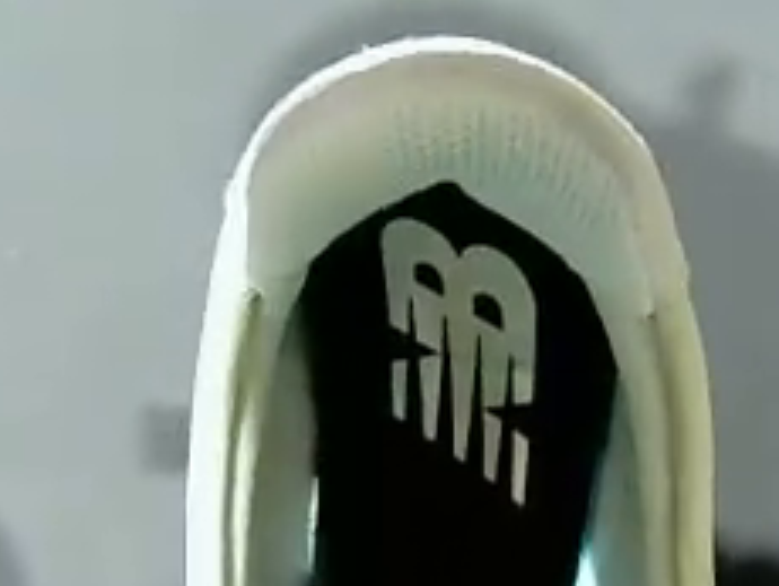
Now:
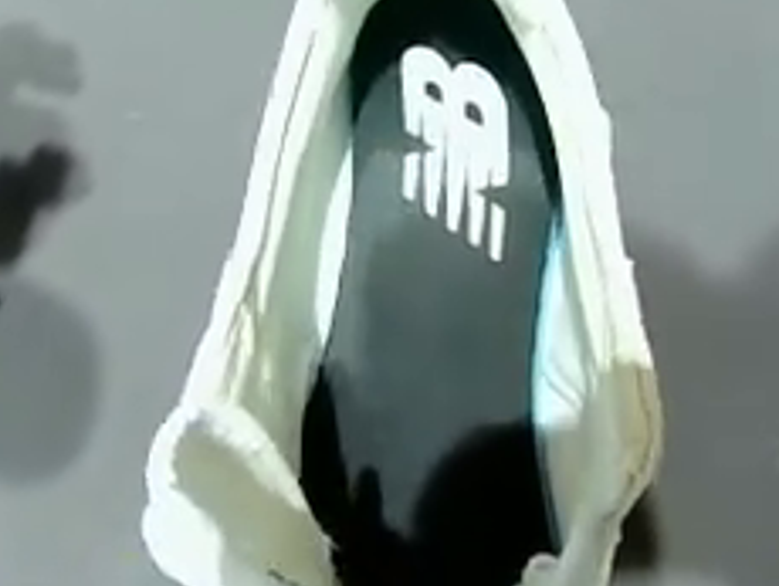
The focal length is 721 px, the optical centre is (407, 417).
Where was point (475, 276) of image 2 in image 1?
[493, 518]
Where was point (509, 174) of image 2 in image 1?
[537, 391]
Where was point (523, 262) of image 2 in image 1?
[543, 497]
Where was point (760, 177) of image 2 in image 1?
out of view
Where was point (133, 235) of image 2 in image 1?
[31, 416]
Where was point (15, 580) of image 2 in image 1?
out of view
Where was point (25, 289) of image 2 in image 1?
out of view
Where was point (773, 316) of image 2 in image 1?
out of view
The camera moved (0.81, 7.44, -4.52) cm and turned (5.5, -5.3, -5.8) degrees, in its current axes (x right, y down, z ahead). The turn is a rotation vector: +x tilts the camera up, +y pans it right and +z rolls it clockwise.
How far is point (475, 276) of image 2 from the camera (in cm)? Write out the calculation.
In image 1: (493, 518)
Lens distortion: small
With the camera's turn undone = (493, 518) rotated by (-5.5, 5.3, 5.8) degrees = (549, 604)
Parallax in y = 604 - 276 = 328 px
Pixels from centre = 604 - 417 = 187 px
Depth = (focal length * move down - pixels from centre * move ahead) / parallax = (721 * 7.44 - 187 * (-4.52)) / 328 = (5364.24 - (-845.24)) / 328 = 6209.48 / 328 = 18.9 cm
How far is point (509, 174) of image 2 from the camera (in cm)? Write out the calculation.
In image 1: (537, 391)
Lens distortion: too large to triangulate
Depth ≈ 18.1 cm
